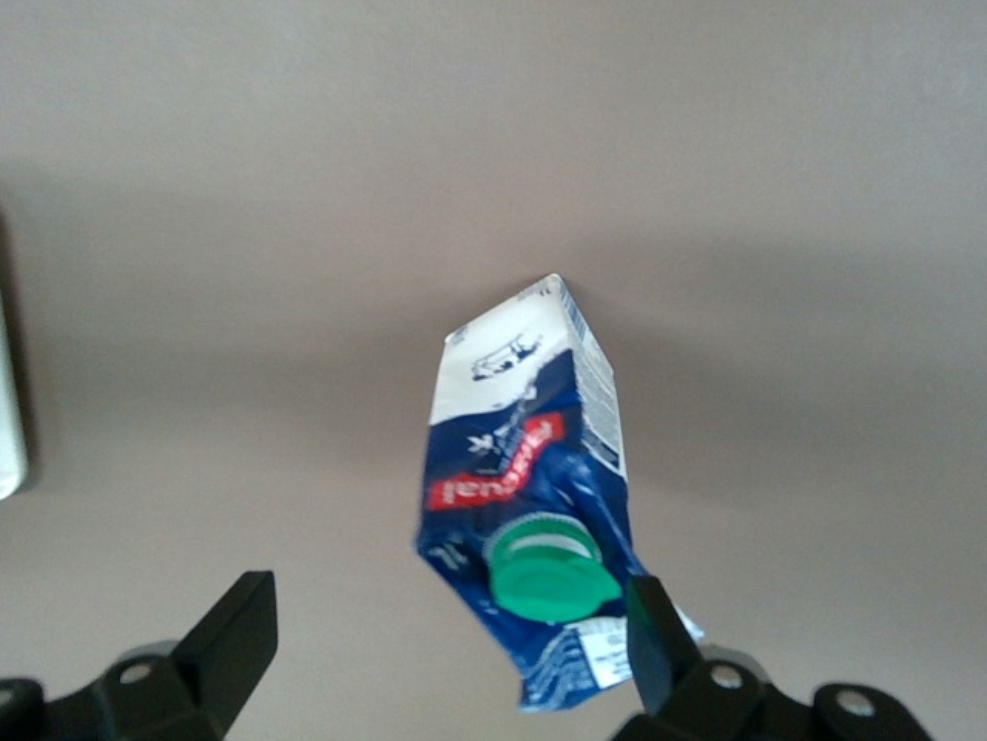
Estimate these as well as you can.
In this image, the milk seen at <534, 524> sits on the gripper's right.
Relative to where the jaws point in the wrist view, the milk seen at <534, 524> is 22 mm up.
